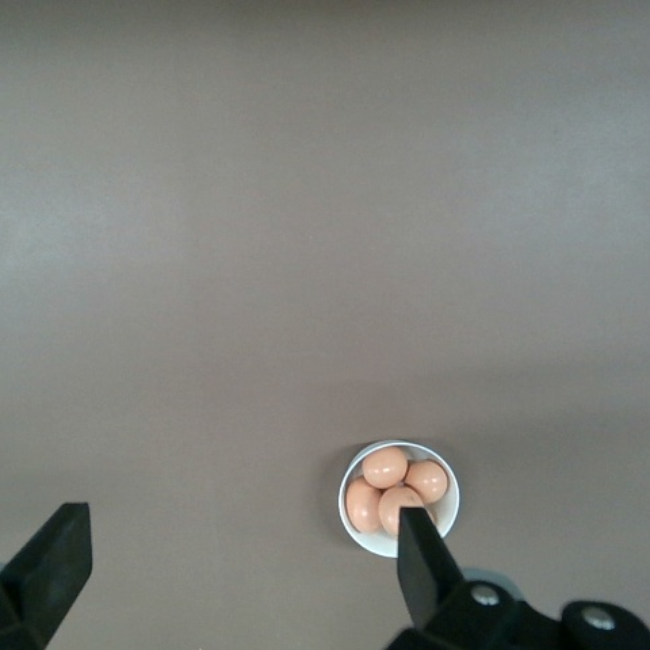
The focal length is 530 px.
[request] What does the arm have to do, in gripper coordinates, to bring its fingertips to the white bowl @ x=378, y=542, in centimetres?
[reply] Shift 10.8 cm to the right, 19.3 cm down and 33.2 cm forward.
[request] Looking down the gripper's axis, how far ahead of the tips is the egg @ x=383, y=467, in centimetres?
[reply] Something like 32.8 cm.
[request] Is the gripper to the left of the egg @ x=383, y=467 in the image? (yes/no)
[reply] Yes
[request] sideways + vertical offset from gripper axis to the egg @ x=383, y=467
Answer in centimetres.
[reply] The sideways and vertical offset from the gripper's axis to the egg @ x=383, y=467 is 11.0 cm to the right and 11.4 cm down.
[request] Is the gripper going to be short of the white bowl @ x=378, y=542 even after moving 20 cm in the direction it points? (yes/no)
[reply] Yes
